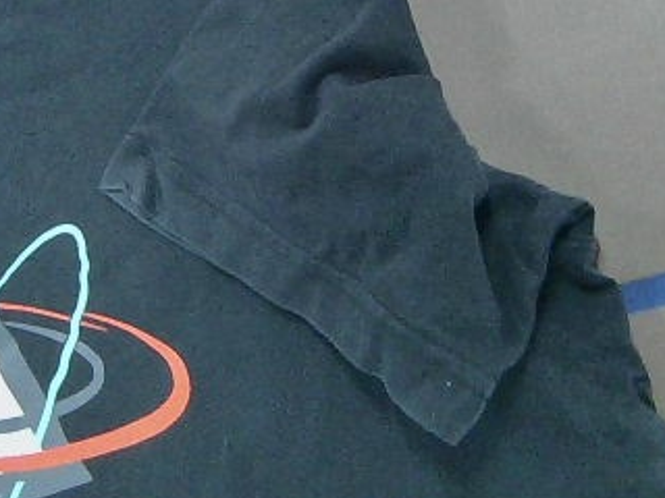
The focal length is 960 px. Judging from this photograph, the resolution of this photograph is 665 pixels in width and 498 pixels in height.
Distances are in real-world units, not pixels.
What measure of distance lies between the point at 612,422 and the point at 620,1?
13.7 centimetres

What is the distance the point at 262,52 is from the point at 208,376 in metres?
0.122

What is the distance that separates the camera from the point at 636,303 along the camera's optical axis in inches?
11.98

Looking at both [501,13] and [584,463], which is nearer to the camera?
[584,463]

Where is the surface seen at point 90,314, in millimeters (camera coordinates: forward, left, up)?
(388, 98, -26)

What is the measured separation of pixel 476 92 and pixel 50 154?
0.186 m

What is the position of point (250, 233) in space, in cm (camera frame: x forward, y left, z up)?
(34.9, 3.0, 0.6)

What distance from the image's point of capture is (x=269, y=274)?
347 mm

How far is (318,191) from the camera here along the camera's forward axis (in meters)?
0.325

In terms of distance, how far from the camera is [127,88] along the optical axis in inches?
15.51

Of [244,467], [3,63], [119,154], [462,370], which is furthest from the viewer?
[3,63]

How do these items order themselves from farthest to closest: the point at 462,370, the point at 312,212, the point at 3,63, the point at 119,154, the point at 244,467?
the point at 3,63
the point at 119,154
the point at 244,467
the point at 312,212
the point at 462,370

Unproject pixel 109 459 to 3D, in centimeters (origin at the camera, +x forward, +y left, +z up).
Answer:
(37.5, 8.6, -8.1)

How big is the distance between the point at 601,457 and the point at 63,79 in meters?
0.263

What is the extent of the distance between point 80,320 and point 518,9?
21.0 cm

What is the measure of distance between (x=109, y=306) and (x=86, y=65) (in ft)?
0.344

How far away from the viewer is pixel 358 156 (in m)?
0.315

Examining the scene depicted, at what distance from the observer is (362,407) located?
33.5 cm

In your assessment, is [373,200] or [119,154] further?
[119,154]

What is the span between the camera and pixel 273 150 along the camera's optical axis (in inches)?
13.16

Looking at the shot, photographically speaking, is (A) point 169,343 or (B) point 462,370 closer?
(B) point 462,370

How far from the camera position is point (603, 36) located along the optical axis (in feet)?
1.048

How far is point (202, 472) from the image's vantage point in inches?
14.07
